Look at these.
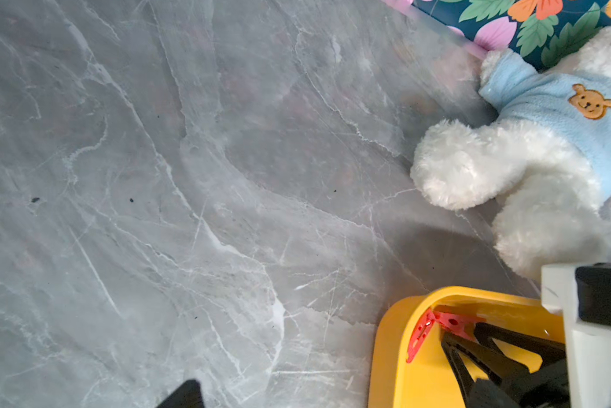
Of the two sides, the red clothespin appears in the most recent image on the right.
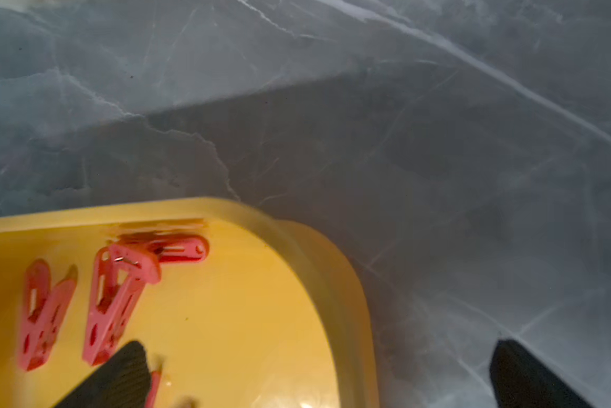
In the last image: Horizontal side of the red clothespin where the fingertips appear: right
